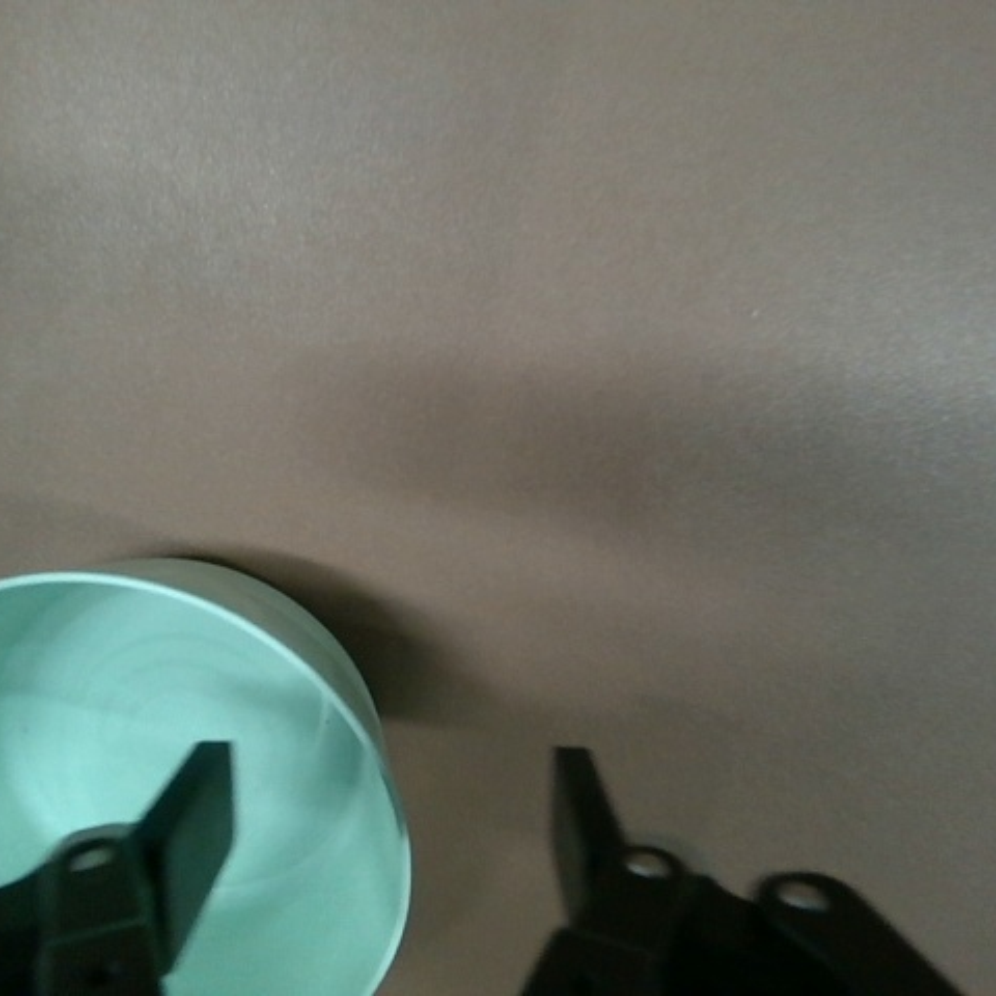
- Robot, how far up or down in your own frame do you need to shift to line up with the mint-green bowl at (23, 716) (millimetres)? Return JSON. Count up as positive.
- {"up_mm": 7}
- Measured only along the gripper's pointing direction, how far away from the fingertips is the mint-green bowl (millimetres)? Return JSON.
- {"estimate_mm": 34}
- Lateral offset direction of the mint-green bowl relative to the TCP: left or right? Return JSON.
- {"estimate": "left"}
